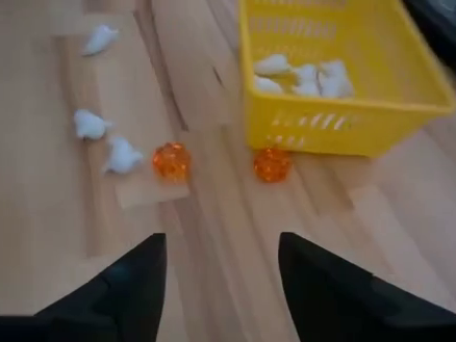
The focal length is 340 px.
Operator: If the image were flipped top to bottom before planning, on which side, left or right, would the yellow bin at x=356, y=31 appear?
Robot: right
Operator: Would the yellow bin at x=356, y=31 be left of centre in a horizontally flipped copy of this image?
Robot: yes
